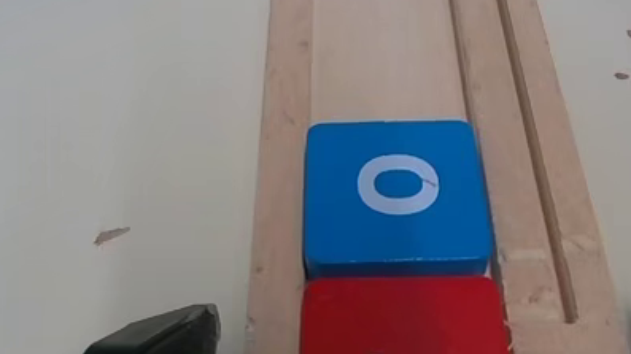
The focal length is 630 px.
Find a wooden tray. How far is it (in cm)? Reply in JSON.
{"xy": [407, 18], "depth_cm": 14.7}
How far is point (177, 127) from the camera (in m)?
0.132
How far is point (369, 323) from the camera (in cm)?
9.7
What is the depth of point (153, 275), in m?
0.114
